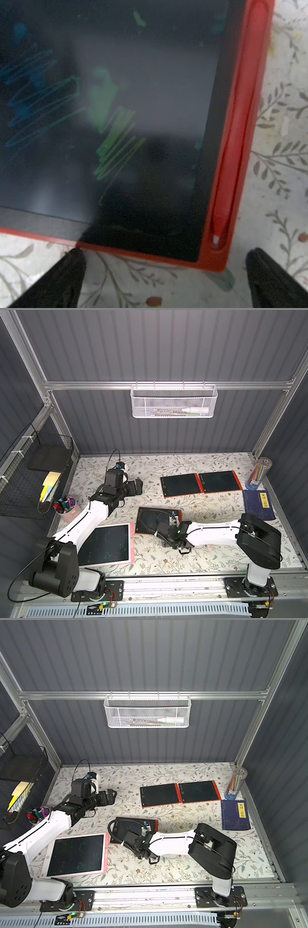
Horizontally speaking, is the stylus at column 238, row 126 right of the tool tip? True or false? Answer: true
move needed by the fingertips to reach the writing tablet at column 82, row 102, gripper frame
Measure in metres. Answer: left: 0.043, up: 0.066 and forward: 0.030
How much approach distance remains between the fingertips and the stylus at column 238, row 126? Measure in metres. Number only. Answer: 0.031
